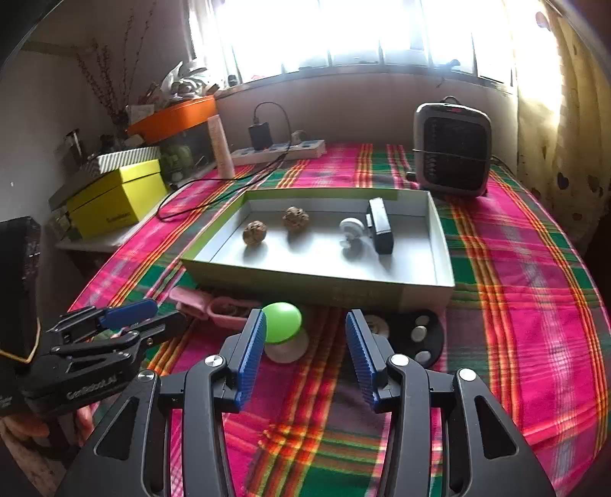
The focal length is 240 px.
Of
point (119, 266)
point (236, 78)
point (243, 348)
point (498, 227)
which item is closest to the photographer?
point (243, 348)

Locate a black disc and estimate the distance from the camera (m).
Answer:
[420, 335], 0.126 m

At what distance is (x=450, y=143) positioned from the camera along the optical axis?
24.0cm

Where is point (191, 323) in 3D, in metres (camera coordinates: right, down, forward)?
(-0.102, 0.061, 0.191)

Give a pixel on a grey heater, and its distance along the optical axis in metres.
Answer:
(453, 149), 0.242 metres

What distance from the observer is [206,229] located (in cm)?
24.3

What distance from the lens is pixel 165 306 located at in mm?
213

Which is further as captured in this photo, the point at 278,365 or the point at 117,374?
the point at 278,365

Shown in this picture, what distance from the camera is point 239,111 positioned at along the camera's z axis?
59.9 cm

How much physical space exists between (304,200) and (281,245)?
0.073 m

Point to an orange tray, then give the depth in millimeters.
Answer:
(172, 119), 458 millimeters

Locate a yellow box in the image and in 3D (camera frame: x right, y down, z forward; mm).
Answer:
(115, 199), at (-402, -121, 370)

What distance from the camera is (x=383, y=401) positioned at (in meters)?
0.063

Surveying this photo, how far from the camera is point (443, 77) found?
15.48 inches

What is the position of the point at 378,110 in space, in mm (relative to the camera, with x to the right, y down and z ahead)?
(196, -384, 510)

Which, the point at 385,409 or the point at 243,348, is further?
the point at 243,348

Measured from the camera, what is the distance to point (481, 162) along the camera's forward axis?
22.8cm

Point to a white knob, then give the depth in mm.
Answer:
[352,229], 229 mm

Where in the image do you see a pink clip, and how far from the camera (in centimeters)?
[214, 306], 18.5 centimeters

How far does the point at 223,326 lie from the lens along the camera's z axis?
18.1 centimetres

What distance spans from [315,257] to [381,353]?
15.4 cm

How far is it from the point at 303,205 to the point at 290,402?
23.1 centimetres

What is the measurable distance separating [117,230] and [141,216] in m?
0.080
